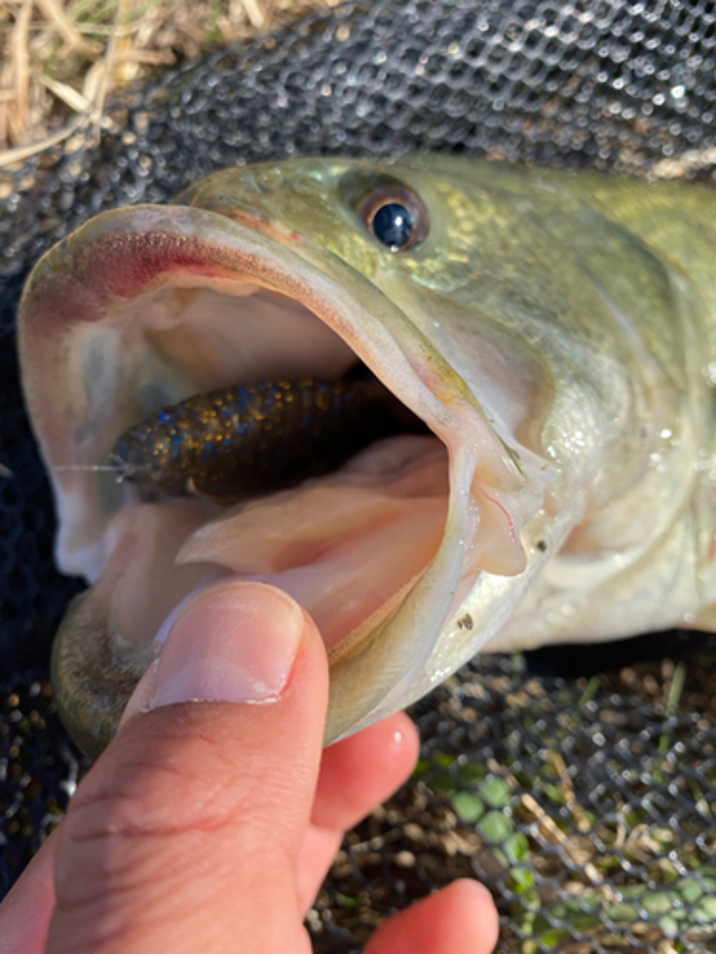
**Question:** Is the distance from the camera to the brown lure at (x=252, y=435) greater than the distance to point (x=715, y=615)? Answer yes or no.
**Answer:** No.

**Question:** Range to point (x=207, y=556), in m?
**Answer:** Close to 0.187 metres.

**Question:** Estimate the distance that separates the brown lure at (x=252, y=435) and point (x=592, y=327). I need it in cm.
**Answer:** That's roughly 6.4 centimetres.

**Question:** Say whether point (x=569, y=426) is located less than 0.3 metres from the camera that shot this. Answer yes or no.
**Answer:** Yes.

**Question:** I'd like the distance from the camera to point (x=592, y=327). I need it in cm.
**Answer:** Depth: 20.4 centimetres.

